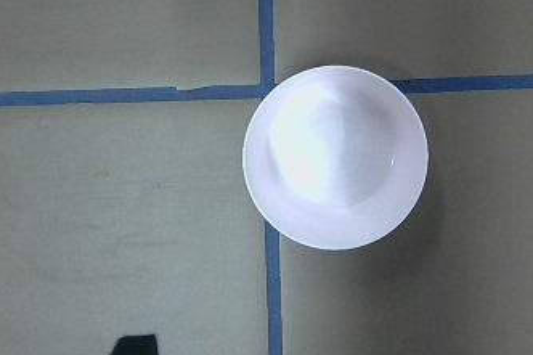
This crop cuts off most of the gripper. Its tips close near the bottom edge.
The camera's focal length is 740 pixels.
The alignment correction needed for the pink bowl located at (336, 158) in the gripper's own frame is 0.3 in to the left and 1.5 in down.
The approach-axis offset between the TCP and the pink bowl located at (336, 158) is 14.0 in.
